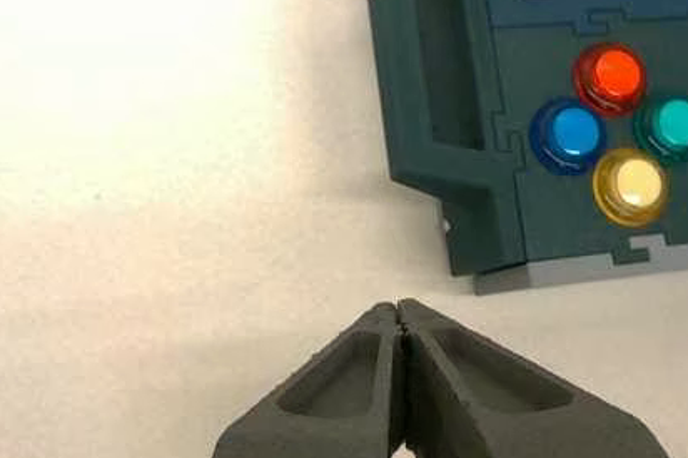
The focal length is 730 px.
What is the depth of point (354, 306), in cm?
36.5
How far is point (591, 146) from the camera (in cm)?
29.6
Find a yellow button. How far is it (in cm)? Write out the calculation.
Location: (630, 178)
Edge pixels: (630, 149), (630, 226)
Span in pixels = 226 - 149 = 77 px
Real span ~ 3.2 cm
Depth = focal length * real span / span in pixels = 730 * 3.2 / 77 = 30.3 cm
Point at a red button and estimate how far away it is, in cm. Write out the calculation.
Location: (610, 77)
Edge pixels: (604, 44), (615, 115)
Span in pixels = sqrt((615 - 604)**2 + (115 - 44)**2) = 72 px
Real span ~ 3.0 cm
Depth = focal length * real span / span in pixels = 730 * 3.0 / 72 = 30.4 cm
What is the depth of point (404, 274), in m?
0.37
